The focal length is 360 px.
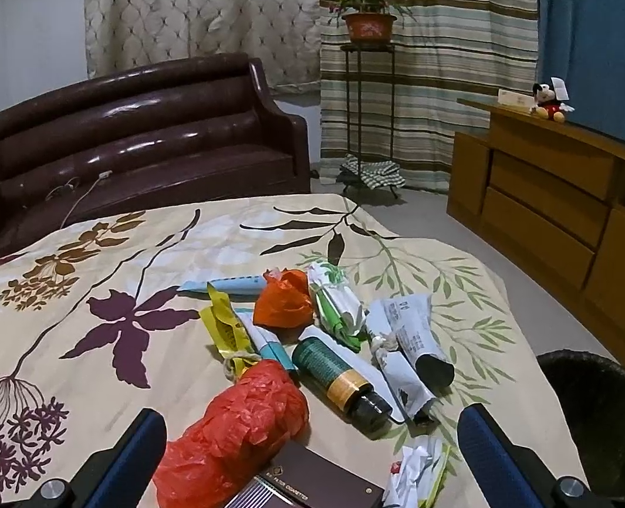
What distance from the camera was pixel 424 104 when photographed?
207.4cm

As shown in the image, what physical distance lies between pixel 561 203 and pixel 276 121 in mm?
1529

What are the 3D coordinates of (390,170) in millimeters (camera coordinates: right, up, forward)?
(455, 502, 2061)

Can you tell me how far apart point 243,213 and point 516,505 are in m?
0.490

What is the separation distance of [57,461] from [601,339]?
152.2cm

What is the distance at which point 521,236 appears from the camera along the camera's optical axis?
1.419 meters

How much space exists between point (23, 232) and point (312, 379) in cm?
170.8

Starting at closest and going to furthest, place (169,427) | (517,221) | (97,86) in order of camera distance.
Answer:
1. (169,427)
2. (517,221)
3. (97,86)

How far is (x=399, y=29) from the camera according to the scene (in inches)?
75.69

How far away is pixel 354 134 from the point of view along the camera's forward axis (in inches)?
86.46

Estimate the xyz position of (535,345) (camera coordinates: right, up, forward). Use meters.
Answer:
(0.774, -0.285, 1.044)

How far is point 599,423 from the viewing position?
1.077ft

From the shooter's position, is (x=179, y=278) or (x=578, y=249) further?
(x=578, y=249)

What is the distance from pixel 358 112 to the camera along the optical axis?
6.664 feet

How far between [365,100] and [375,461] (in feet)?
7.235

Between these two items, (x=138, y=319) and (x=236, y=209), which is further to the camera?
(x=236, y=209)

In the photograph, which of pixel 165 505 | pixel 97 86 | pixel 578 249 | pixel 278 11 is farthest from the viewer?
pixel 278 11

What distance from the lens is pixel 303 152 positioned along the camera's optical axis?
193.8cm

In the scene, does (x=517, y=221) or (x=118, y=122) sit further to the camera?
(x=118, y=122)

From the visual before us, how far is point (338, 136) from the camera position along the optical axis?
2.336 metres

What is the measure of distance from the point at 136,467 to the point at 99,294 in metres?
0.292

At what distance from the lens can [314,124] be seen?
247.0cm

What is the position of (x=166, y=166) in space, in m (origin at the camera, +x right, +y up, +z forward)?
(-0.794, 0.508, 1.847)
